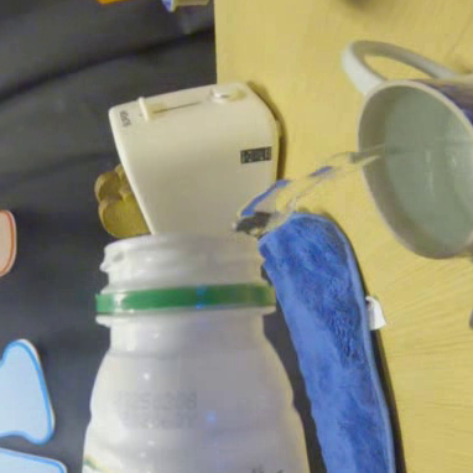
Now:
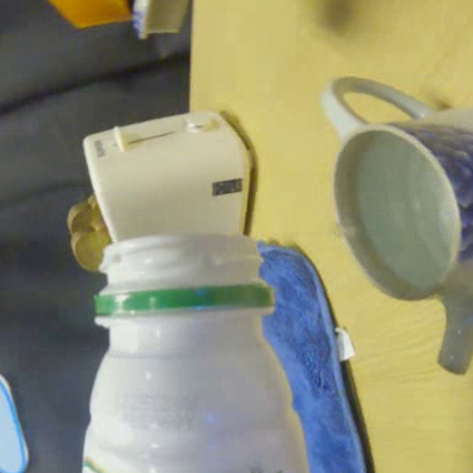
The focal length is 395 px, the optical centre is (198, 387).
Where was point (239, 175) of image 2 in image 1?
[267, 143]
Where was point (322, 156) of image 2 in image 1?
[348, 124]
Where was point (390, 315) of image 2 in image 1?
[421, 284]
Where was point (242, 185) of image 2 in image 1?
[270, 153]
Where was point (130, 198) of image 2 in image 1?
[157, 167]
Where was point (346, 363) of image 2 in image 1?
[376, 332]
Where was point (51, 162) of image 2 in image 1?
[78, 134]
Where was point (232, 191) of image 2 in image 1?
[260, 159]
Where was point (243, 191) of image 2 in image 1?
[272, 159]
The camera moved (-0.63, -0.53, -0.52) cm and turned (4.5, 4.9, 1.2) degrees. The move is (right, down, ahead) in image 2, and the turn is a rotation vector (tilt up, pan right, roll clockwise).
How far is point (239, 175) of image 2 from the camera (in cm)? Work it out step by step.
Same point in image 1: (267, 143)
Lens distortion: too large to triangulate
Depth by eye ≈ 34.3 cm
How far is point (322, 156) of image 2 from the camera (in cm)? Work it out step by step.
Same point in image 1: (348, 124)
Lens distortion: too large to triangulate
Depth by eye ≈ 23.5 cm
